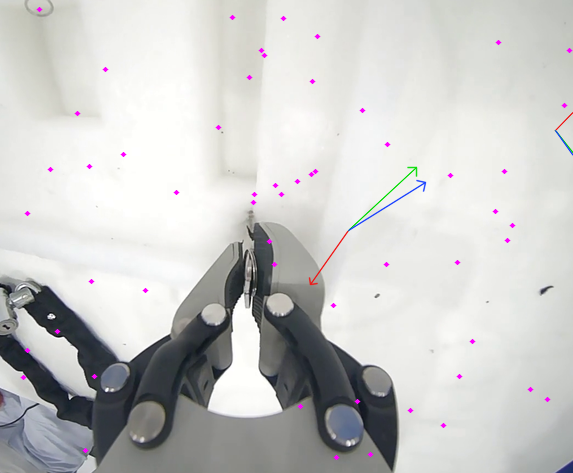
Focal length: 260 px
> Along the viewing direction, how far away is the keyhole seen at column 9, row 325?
I'd estimate 7.9 inches.
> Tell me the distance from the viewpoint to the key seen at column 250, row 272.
Depth: 4.5 inches.
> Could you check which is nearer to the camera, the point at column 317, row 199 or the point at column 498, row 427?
Should be the point at column 317, row 199.
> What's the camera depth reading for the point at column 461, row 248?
I'd say 6.0 inches.
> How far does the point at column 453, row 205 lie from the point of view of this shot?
5.6 inches or so.
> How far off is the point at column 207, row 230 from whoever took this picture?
Around 6.5 inches.
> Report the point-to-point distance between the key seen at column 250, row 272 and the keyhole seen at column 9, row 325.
Close to 10.3 inches.
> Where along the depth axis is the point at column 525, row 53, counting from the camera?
Its depth is about 4.3 inches.
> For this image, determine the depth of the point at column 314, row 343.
It's roughly 2.9 inches from the lens.
